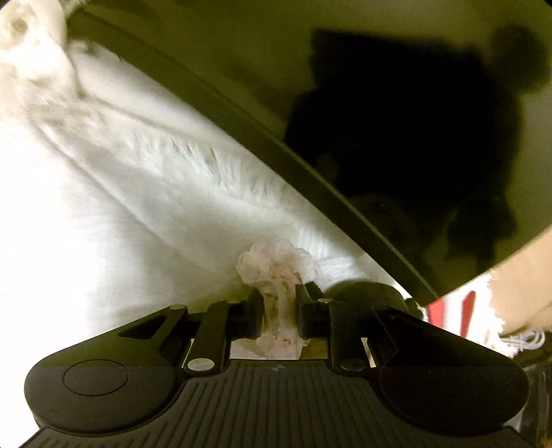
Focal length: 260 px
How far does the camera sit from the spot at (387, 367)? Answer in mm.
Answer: 57 millimetres.
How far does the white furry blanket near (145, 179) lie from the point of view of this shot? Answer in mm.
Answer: 137 millimetres.
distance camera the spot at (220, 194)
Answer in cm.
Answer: 18.0 centimetres.
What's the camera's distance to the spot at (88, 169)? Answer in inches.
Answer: 4.1 inches.
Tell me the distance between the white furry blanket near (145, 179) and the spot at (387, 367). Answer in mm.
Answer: 149 millimetres.
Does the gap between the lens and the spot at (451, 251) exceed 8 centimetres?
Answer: Yes.
